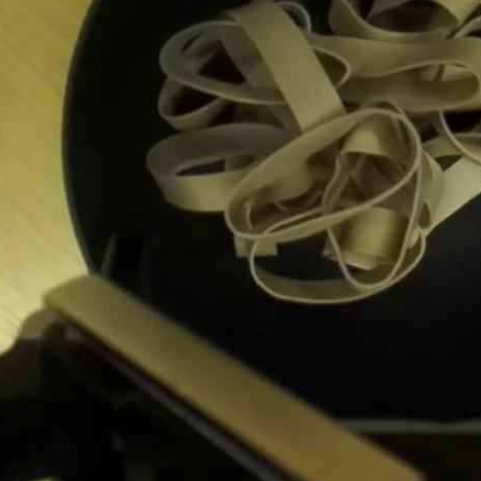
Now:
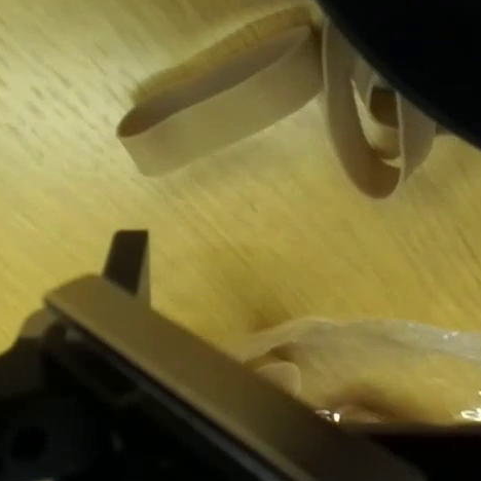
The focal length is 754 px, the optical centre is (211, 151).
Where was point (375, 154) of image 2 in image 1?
hidden
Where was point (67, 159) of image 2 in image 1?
hidden
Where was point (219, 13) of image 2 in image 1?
hidden
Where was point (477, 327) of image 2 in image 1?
out of view
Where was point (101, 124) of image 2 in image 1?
hidden
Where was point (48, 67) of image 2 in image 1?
hidden
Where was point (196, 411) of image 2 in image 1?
on the gripper
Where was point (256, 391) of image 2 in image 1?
on the gripper
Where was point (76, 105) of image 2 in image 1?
hidden
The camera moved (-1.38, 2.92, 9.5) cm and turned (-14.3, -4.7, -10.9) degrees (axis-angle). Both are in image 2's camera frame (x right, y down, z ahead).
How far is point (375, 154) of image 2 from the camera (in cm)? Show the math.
Same point in image 1: hidden, so can't triangulate
Depth by eye ≈ 19.7 cm
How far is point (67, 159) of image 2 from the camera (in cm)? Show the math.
Same point in image 1: hidden, so can't triangulate
Depth by eye ≈ 20.8 cm
